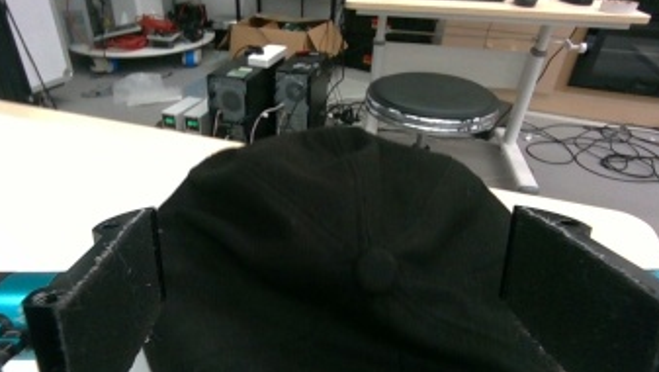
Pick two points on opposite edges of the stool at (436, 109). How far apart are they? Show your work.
Actual span ≈ 29.6 cm
Opposite edges: (368, 109), (499, 109)
Apparent span = 499 - 368 = 131 px
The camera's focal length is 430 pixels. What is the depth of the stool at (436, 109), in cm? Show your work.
Distance = focal length · actual span / apparent span = 430 · 29.6 / 131 = 97.2 cm
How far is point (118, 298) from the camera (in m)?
0.08
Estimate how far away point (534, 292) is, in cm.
9.0
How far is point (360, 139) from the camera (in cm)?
28.2
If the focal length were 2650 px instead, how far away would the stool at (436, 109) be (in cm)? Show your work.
Distance = focal length · actual span / apparent span = 2650 · 29.6 / 131 = 598.8 cm
